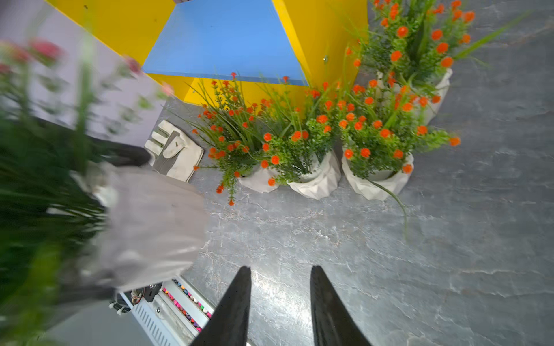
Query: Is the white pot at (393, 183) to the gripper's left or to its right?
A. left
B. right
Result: B.
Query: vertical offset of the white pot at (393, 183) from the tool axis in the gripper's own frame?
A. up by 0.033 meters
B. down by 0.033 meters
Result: B.
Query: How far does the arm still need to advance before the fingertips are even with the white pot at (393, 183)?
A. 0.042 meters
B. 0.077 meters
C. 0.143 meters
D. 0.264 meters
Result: C.
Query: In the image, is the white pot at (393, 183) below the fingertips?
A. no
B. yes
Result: A.
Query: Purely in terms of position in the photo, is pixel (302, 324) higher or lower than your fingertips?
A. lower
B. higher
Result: A.
